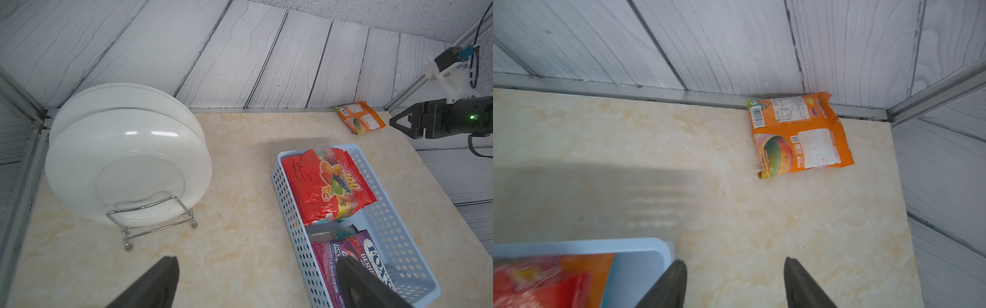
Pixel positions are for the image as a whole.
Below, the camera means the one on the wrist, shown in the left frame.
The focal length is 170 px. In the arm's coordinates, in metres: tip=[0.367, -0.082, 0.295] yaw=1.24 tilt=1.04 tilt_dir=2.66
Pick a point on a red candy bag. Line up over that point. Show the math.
Red candy bag: pixel (326, 184)
Where the gripper would land: (215, 271)
Error right in the picture ≈ 0.191 m
Error up in the picture ≈ 0.137 m
Picture right, in the arm's axes = (cos(yaw), sin(yaw)) = (cos(1.24), sin(1.24)) = (0.325, 0.946)
Picture up, in the arm's axes = (-sin(yaw), cos(yaw)) = (-0.946, 0.325)
Move = error right × picture right + error up × picture up = 0.191 × (0.325, 0.946) + 0.137 × (-0.946, 0.325) = (-0.068, 0.225) m
Target = tip + move = (0.367, -0.082) + (-0.068, 0.225) = (0.299, 0.143) m
Distance to move = √((-0.068)² + 0.225²) = 0.235 m
Already lined up (within 0.02 m)? 0.235 ≥ 0.02, so no
